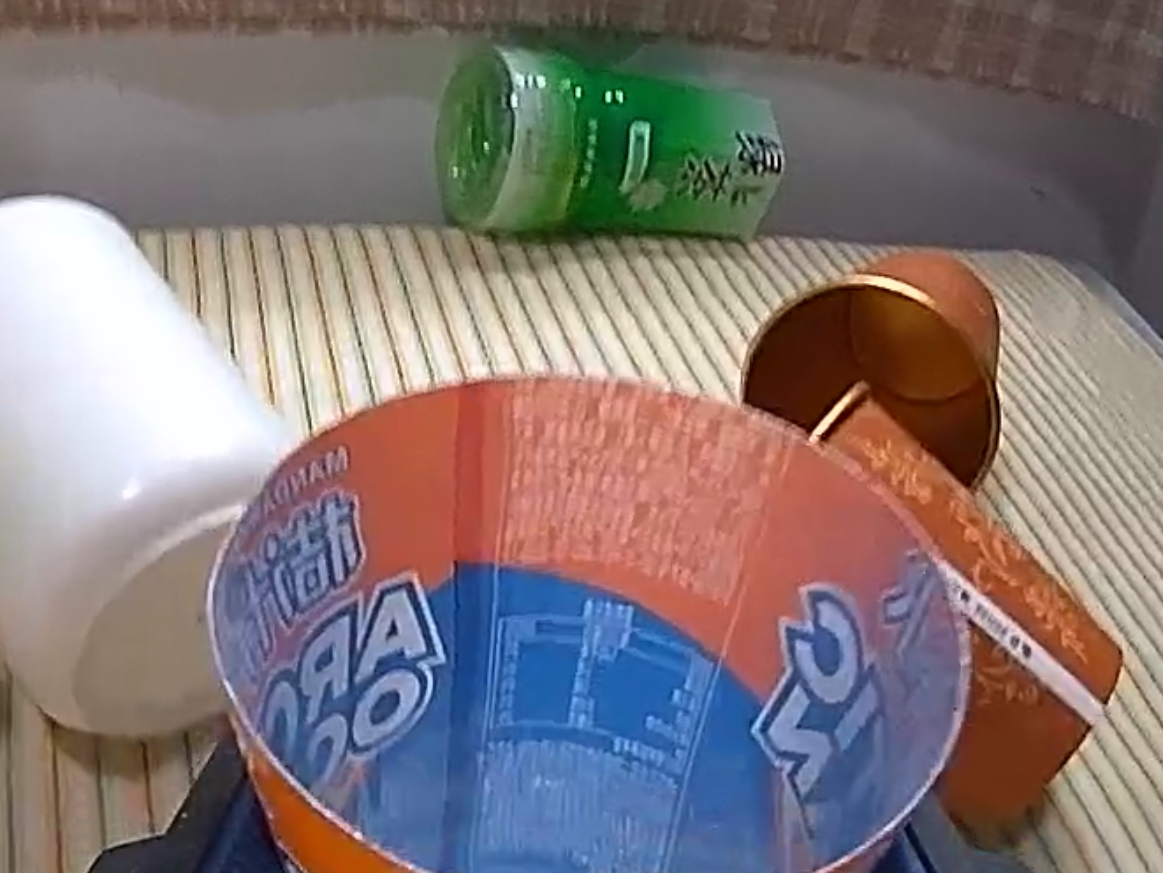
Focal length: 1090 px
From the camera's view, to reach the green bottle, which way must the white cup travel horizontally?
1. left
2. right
2
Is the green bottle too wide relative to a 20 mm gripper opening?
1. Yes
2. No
1
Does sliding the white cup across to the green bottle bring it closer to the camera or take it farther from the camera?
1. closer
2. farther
2
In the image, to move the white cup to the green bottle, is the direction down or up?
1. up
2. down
1
